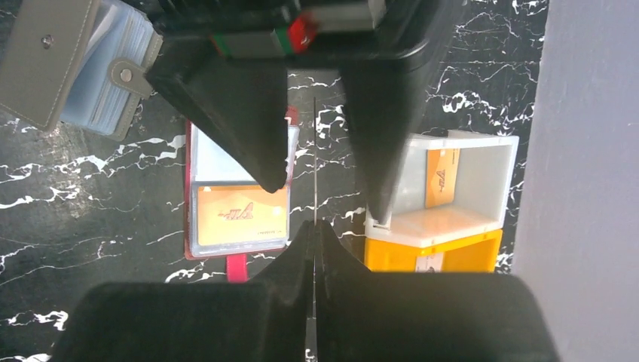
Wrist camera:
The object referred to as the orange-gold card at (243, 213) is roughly 3.4 inches long.
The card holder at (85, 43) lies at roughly 7.8 inches from the camera.
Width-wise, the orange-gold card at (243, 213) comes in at 2.1 inches.
